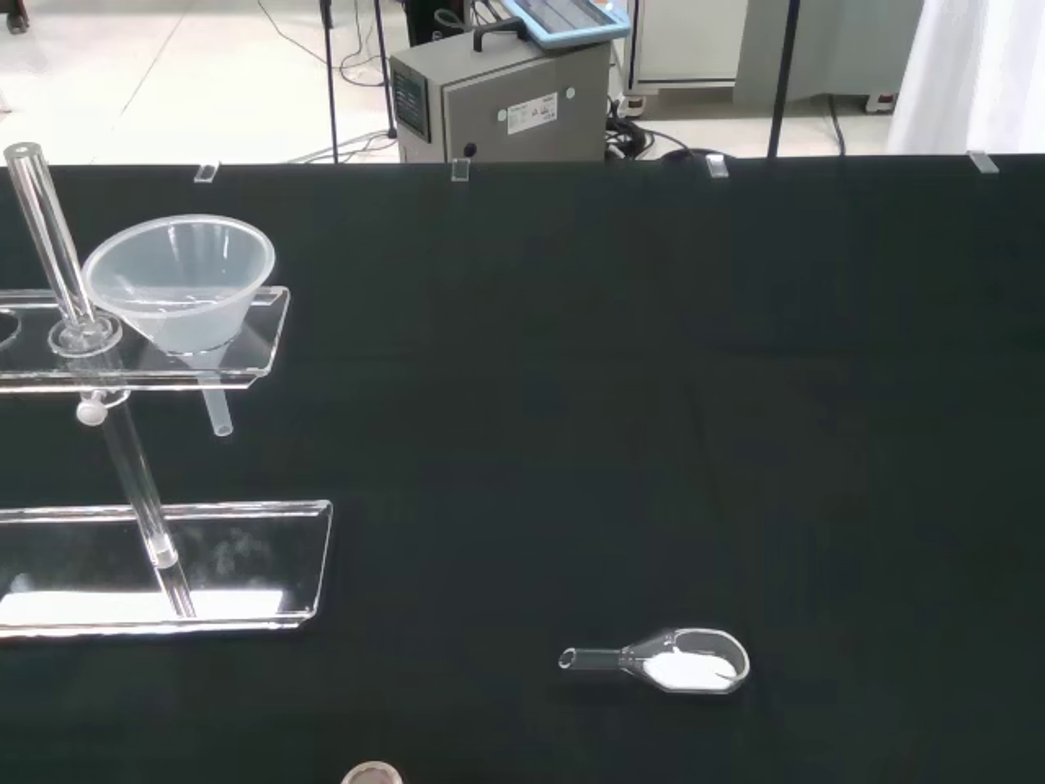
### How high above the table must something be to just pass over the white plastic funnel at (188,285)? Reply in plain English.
Its top is 22.8cm up.

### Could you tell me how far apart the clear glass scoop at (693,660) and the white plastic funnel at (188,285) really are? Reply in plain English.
Approximately 34.7cm.

